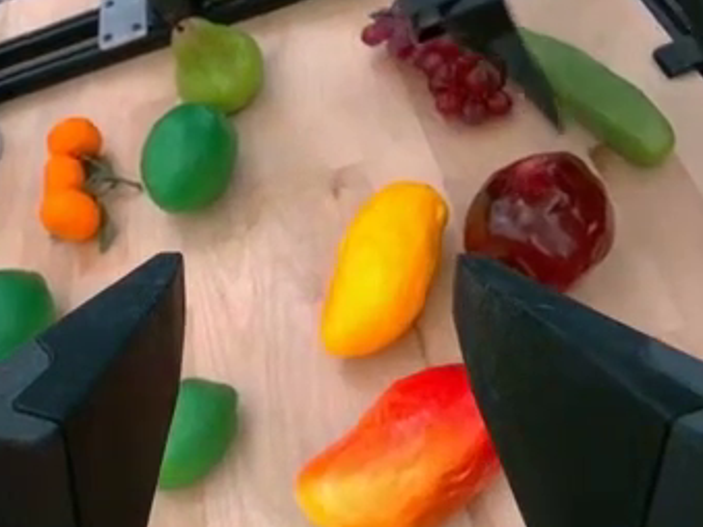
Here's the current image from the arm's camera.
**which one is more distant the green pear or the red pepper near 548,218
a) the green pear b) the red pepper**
a

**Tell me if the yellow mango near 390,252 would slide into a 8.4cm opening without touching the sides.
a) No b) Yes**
b

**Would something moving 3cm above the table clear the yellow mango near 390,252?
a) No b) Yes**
a

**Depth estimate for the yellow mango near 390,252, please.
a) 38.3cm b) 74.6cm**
a

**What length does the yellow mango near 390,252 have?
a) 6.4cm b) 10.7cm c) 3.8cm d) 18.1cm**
b

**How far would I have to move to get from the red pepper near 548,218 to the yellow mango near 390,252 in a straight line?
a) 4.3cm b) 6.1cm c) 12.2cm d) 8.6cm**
d

